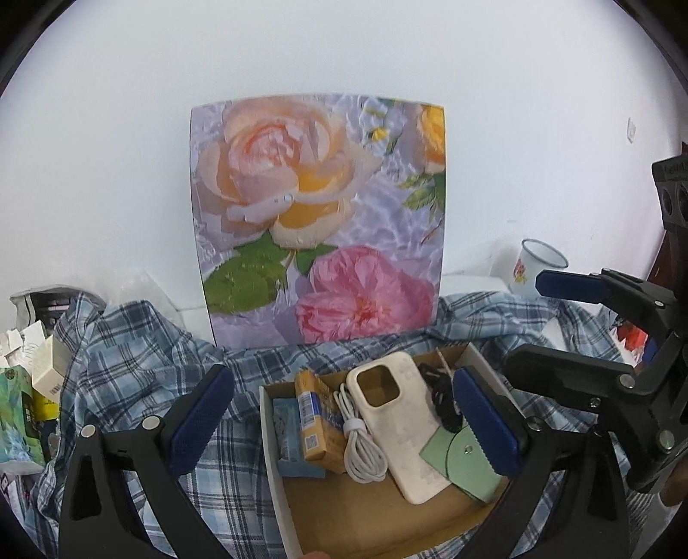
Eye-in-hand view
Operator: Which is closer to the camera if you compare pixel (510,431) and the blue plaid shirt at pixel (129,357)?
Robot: pixel (510,431)
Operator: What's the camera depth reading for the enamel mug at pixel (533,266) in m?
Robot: 0.379
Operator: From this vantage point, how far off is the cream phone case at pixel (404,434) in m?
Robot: 0.204
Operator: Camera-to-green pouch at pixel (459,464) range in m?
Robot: 0.185
